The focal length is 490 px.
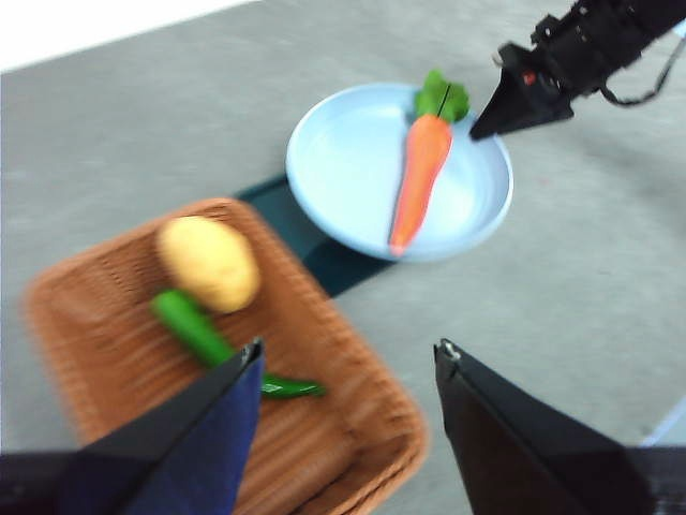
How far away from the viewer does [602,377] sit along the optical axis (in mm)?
444

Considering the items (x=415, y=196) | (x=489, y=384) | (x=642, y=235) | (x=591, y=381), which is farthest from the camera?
(x=642, y=235)

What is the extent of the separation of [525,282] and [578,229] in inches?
4.24

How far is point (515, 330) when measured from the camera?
465mm

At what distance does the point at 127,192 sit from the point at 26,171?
12.1 cm

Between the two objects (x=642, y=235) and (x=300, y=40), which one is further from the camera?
(x=300, y=40)

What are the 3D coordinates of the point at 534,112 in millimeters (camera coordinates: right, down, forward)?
(182, -145, 486)

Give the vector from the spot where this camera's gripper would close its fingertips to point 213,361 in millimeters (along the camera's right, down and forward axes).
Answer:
(-110, 52, 264)

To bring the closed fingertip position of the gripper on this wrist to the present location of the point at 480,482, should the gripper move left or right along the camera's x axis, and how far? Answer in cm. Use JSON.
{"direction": "right", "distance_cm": 2.6}

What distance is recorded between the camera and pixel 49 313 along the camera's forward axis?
0.381 metres

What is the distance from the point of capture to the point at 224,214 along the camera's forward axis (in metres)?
0.447

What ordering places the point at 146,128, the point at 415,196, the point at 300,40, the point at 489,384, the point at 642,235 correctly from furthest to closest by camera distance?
the point at 300,40
the point at 146,128
the point at 642,235
the point at 415,196
the point at 489,384

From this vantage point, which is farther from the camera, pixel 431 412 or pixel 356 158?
pixel 356 158

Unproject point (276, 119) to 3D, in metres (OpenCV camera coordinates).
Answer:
(-0.096, -0.178, 0.626)

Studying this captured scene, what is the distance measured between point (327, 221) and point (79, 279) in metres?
0.226

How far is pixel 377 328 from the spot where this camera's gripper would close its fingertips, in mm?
334

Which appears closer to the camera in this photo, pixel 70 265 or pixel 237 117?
pixel 70 265

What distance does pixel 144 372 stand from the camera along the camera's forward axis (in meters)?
0.406

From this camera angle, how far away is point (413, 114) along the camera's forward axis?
0.602 meters

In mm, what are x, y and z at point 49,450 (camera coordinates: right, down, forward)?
(-232, 148, 377)

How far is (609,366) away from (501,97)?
0.940 feet

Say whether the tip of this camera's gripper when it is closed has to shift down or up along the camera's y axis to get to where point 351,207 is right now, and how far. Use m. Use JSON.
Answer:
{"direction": "up", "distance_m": 0.085}

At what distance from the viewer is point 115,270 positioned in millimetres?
428

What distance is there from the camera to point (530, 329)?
1.533 feet

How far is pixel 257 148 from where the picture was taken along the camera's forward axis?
59.2cm

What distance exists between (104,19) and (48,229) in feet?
1.174

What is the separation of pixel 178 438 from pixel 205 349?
324 mm
